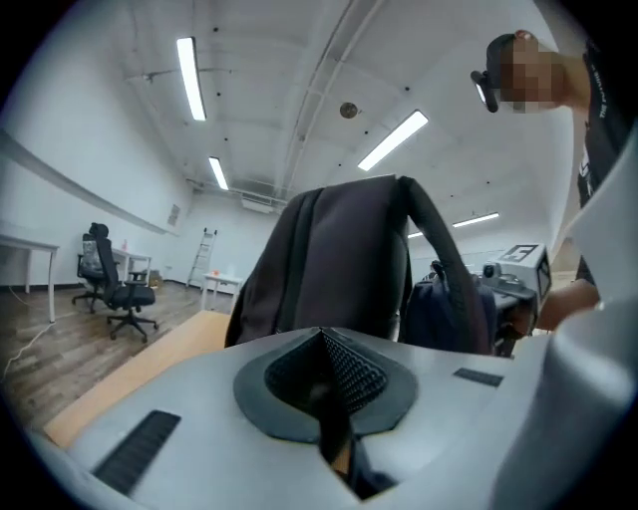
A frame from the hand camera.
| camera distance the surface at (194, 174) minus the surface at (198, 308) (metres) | 0.92 |
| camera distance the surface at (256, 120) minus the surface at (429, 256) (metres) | -2.63 |
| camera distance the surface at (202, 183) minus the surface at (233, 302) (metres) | 1.41 |
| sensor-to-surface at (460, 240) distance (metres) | 3.82 |
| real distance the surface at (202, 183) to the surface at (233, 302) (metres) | 3.88 |
